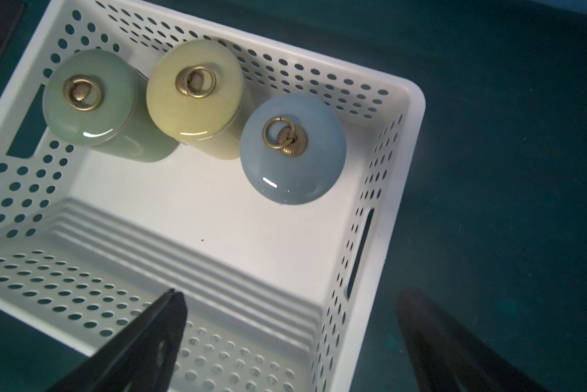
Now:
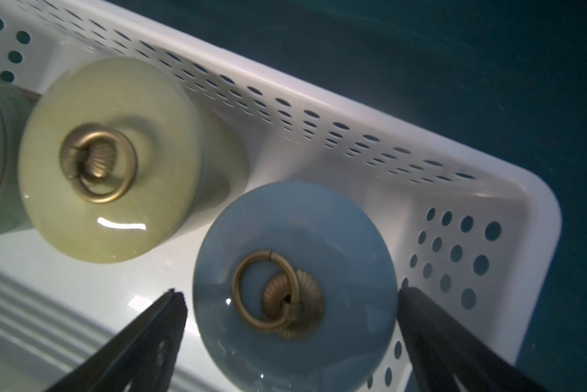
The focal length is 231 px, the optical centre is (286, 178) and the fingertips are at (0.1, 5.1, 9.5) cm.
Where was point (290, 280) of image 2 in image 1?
[291, 129]
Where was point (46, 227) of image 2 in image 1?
[168, 116]
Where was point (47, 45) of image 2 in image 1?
[127, 53]
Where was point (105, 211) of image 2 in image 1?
[200, 105]
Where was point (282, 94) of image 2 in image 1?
[283, 55]
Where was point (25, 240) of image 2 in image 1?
[111, 175]
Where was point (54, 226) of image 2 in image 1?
[173, 114]
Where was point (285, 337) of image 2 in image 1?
[285, 153]
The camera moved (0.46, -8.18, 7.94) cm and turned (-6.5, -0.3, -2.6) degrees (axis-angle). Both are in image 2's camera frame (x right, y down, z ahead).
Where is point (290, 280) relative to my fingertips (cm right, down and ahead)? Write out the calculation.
Same point in image 1: (291, 129)
Lens distortion: small
With the camera's turn undone = (291, 129) rotated by (6.5, 0.3, 2.6) degrees = (295, 101)
Shift in y = 101 − 280 = -179 px
Pixels from centre = 101 − 178 = -77 px
Depth = (focal length × move down − pixels from centre × move ahead) / shift = (231 × (-8.18) − (-77) × 7.94) / (-179) = (-1889.58 − (-611.38)) / (-179) = -1278.2 / (-179) = 7.1 cm
Right of the camera ≈ 0.1 cm
Down from the camera ≈ 2.9 cm
From the fingertips = (right, down, depth) − fingertips = (0.1, 2.9, 7.1) − (0.1, 5.1, 9.5) = (0.0, -2.2, -2.4) cm
Would the fingertips close on that exact spot? no
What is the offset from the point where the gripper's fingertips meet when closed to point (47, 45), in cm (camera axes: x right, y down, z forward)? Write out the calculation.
Same point in image 1: (127, 53)
Lens distortion: small
With the camera's turn undone = (127, 53) rotated by (6.5, 0.3, 2.6) degrees = (124, 9)
Shift in x = 124 − 47 = 77 px
Pixels from centre = 124 − 286 = -162 px
Depth = (focal length × move right − pixels from centre × move ahead) / shift = (231 × 0.46 − (-162) × 7.94) / 77 = (106.26 − (-1286.28)) / 77 = 1392.54 / 77 = 18.1 cm
Right of the camera ≈ -18.9 cm
Down from the camera ≈ -9.7 cm
From the fingertips = (right, down, depth) − fingertips = (-18.9, -9.7, 18.1) − (0.1, 5.1, 9.5) = (-19.0, -14.8, 8.6) cm
Would the fingertips close on that exact spot? no
